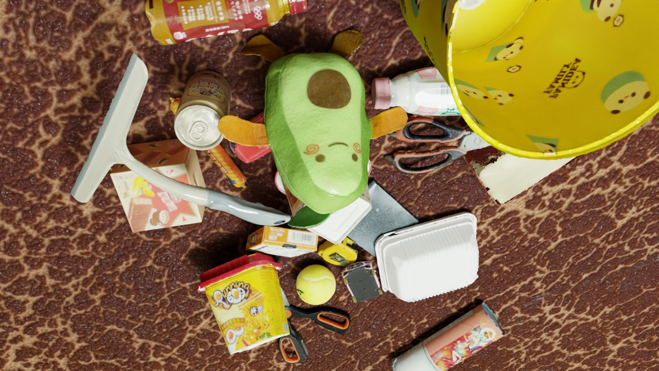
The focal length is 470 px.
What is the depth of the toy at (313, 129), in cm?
54.3
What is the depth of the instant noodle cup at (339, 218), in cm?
64.3
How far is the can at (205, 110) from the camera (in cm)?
56.5
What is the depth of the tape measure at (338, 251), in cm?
75.8
